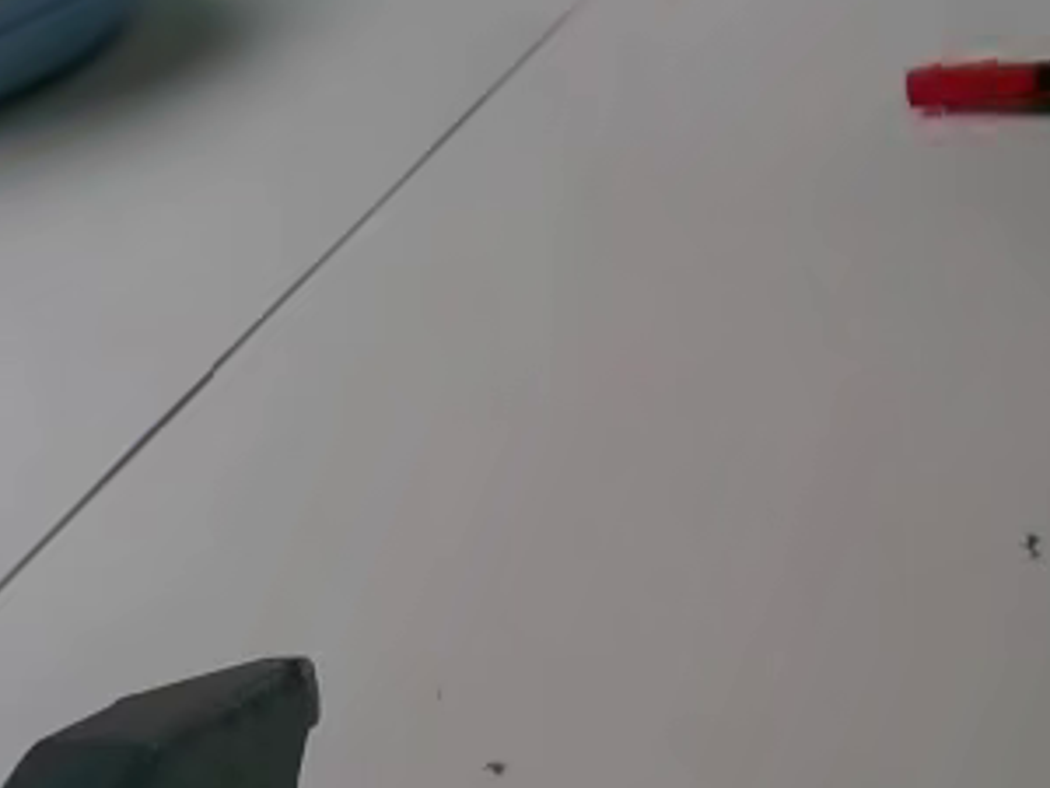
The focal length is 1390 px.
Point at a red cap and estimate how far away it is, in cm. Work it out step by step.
Pixel: (992, 85)
Edges: (908, 85), (1044, 85)
Size in pixels = 1044 - 908 = 136 px
True size ≈ 3.0 cm
Depth = focal length × true size / size in pixels = 1390 × 3.0 / 136 = 30.7 cm
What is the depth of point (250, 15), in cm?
43.5
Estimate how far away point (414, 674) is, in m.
0.203
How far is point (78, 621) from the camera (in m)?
0.224
